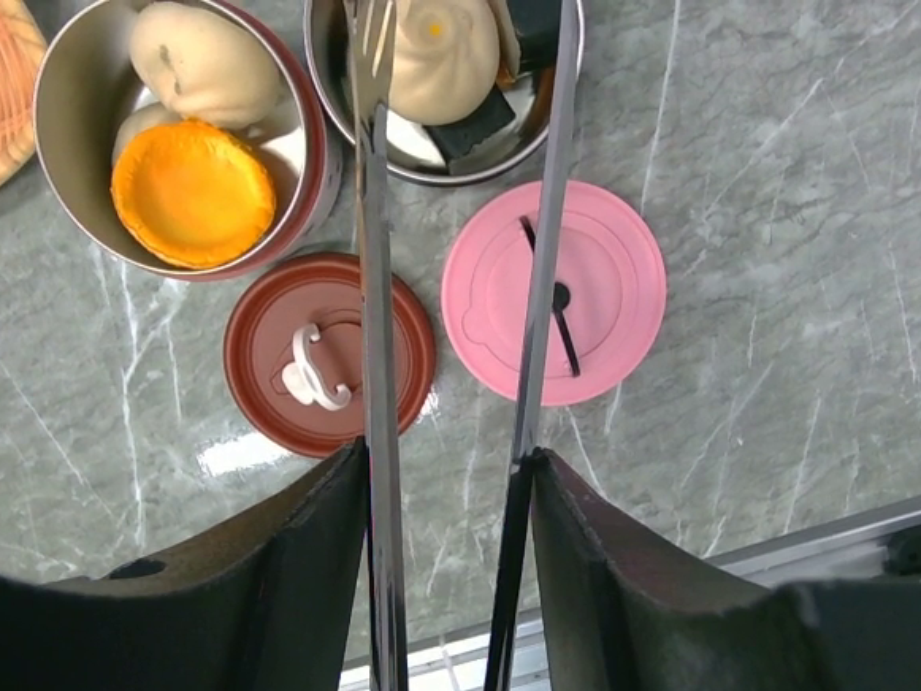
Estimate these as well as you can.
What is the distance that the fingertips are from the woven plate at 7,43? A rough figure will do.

30 cm.

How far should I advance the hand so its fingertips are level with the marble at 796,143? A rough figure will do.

24 cm.

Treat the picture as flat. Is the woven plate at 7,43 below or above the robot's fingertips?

Above.

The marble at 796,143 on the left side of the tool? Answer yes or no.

No.

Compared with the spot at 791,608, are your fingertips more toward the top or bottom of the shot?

Top.

